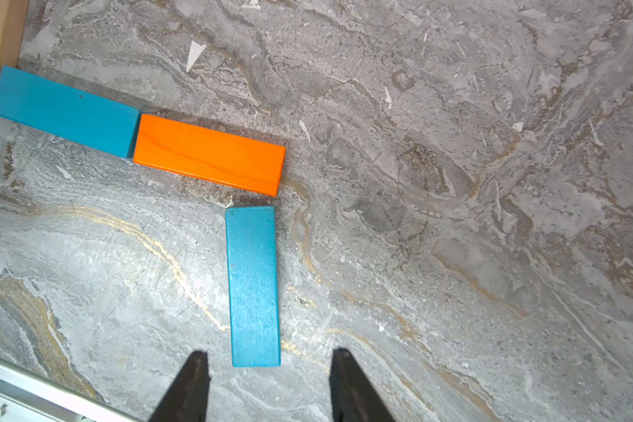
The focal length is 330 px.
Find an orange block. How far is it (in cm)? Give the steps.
Position in the image: (240, 162)
Edges: (137, 138), (281, 172)
Size in pixels = √((281 - 137)² + (172 - 138)²) = 148 px
Actual size ≈ 9.1 cm
Depth = focal length × actual size / size in pixels = 330 × 9.1 / 148 = 20.3 cm
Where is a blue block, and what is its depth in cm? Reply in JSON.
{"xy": [75, 115], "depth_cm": 21.1}
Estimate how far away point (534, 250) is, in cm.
19.7
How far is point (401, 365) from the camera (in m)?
0.201
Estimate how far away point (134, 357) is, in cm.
22.5
